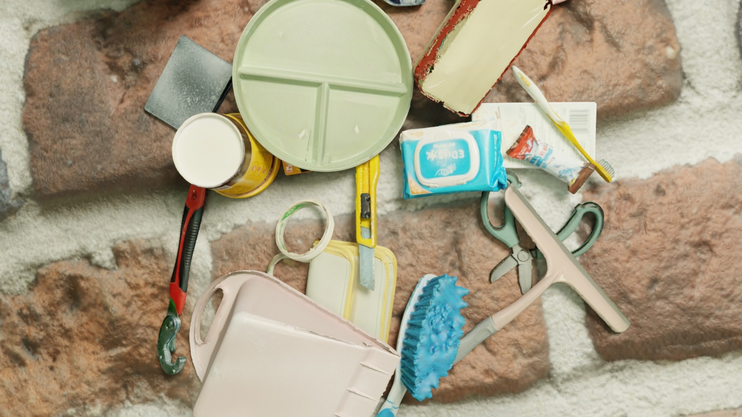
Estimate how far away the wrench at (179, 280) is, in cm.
75.4
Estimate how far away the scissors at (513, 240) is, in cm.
69.7
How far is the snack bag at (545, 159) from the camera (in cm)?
66.7
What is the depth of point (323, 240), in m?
0.71
